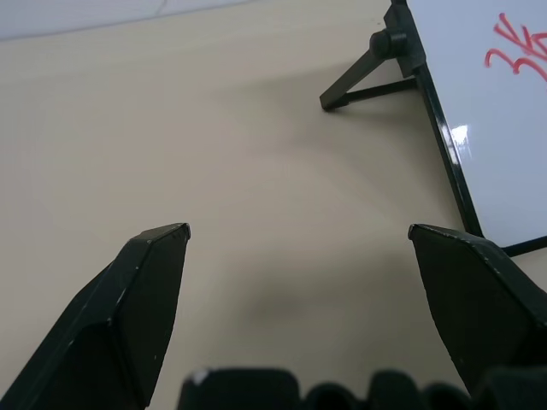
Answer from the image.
real distance the spot at (x=445, y=145) to the spot at (x=527, y=61) (cm):
5.6
measured distance the spot at (x=456, y=182) to the spot at (x=161, y=284) (cm):
13.0
range to the spot at (x=106, y=276) (cm):
6.6
